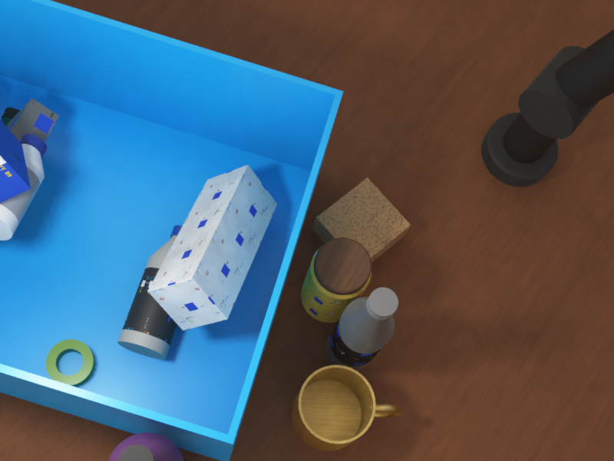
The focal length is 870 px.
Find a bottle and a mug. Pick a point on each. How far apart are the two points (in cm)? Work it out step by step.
Bottle: at (363, 329), depth: about 93.1 cm
Mug: at (336, 408), depth: about 106.5 cm
Difference across the image: about 11.4 cm
Depth difference = 106.5 - 93.1 = 13.4 cm
Total distance = sqrt(difference across the image^2 + depth difference^2) = sqrt(11.4^2 + 13.4^2) = 17.6 cm
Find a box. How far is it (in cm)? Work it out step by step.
Location: (214, 250)
Opposite edges: (180, 229), (249, 266)
Apparent size = sqrt((249 - 180)^2 + (266 - 229)^2) = 78 px
Physical size: about 9.4 cm
Distance from the camera = focal length * physical size / apparent size = 870 * 9.4 / 78 = 104.8 cm
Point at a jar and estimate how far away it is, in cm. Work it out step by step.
Location: (335, 278)
Opposite edges: (308, 270), (364, 290)
Apparent size = sqrt((364 - 308)^2 + (290 - 270)^2) = 59 px
Physical size: about 6.8 cm
Distance from the camera = focal length * physical size / apparent size = 870 * 6.8 / 59 = 100.3 cm
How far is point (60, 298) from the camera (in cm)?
107.6
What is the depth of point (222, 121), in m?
1.106
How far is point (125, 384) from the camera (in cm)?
104.9
